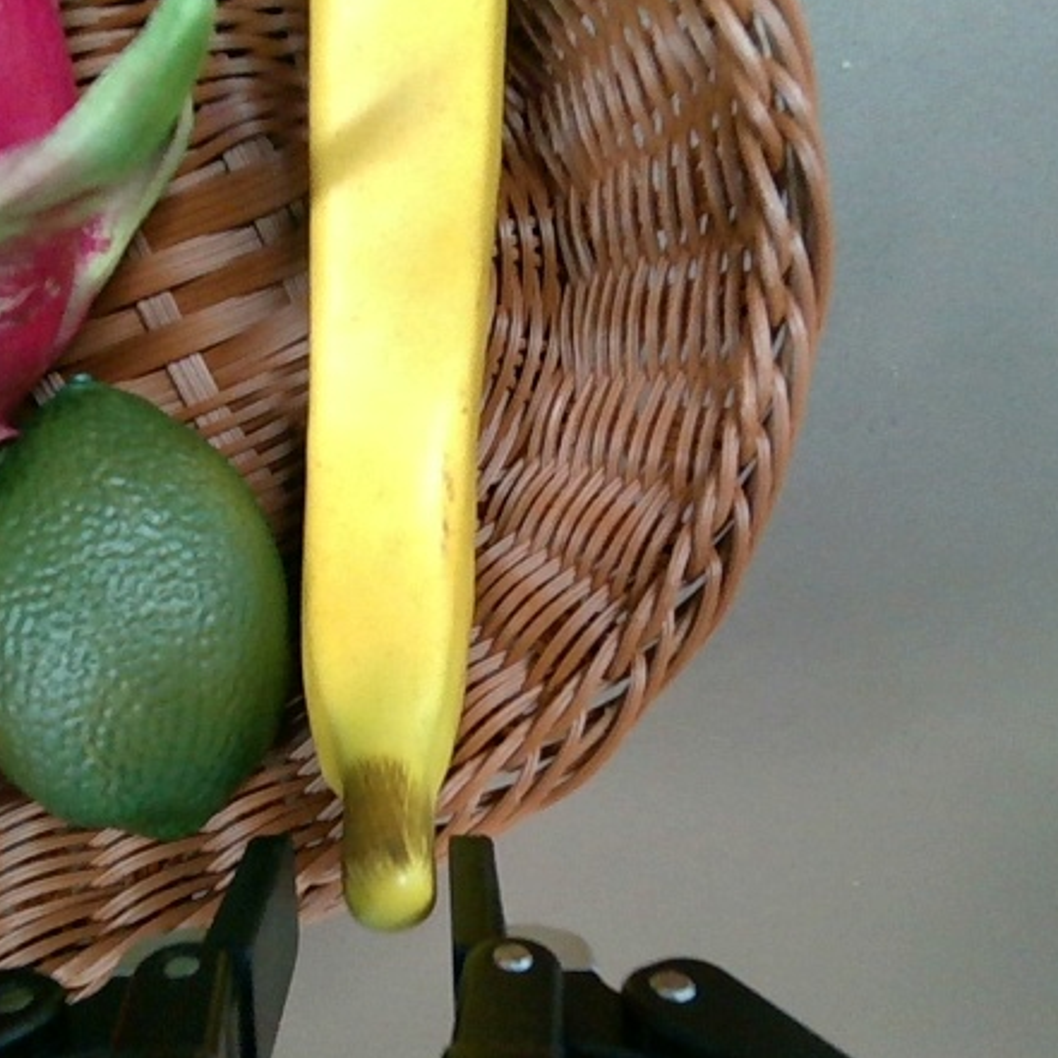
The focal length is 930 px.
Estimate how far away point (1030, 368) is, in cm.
25.6
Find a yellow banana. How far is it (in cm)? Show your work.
Position in the image: (392, 401)
Edge pixels: (305, 447), (476, 450)
Span in pixels = sqrt((476 - 305)^2 + (450 - 447)^2) = 171 px
Physical span ≈ 3.3 cm
Depth = focal length * physical span / span in pixels = 930 * 3.3 / 171 = 17.9 cm
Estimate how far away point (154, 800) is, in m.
0.169
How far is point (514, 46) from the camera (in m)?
0.197
